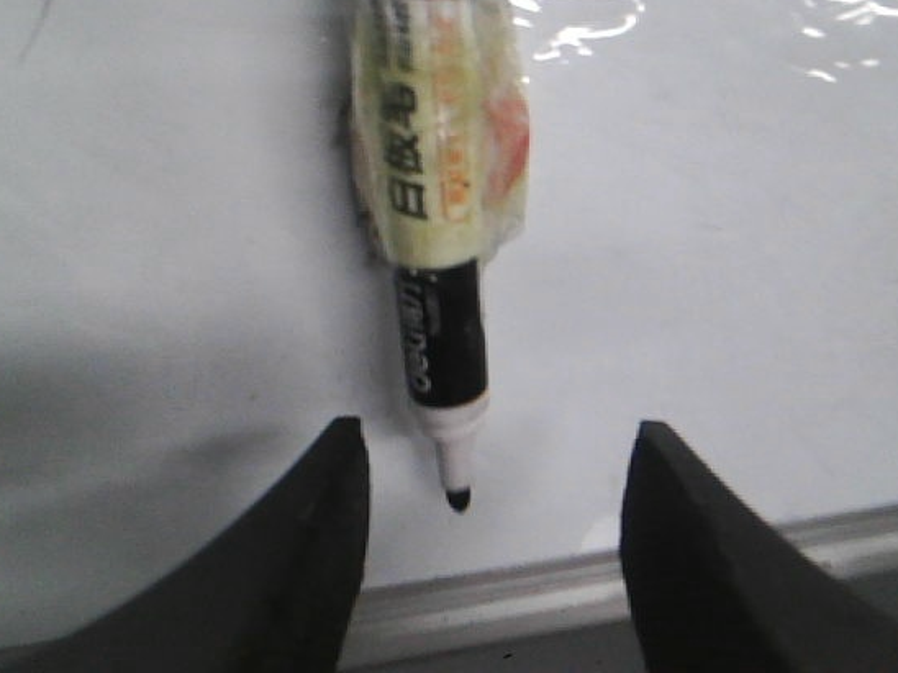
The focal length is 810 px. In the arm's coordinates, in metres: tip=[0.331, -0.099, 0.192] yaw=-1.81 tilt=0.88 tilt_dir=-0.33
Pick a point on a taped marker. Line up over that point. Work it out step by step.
Taped marker: at (430, 198)
Where the gripper would land: (450, 557)
Gap right in the picture ≈ -0.013 m
Gap up in the picture ≈ 0.037 m
Picture right, in the arm's axes = (cos(yaw), sin(yaw)) = (cos(-1.81), sin(-1.81)) = (-0.237, -0.972)
Picture up, in the arm's axes = (-sin(yaw), cos(yaw)) = (0.972, -0.237)
Move = gap right · picture right + gap up · picture up = -0.013 · (-0.237, -0.972) + 0.037 · (0.972, -0.237) = (0.039, 0.004) m
Goal = tip + move = (0.331, -0.099) + (0.039, 0.004) = (0.370, -0.095) m
Distance to move = √(0.039² + 0.004²) = 0.039 m
Lined up before the move (within 0.02 m)? 0.039 ≥ 0.02, so no
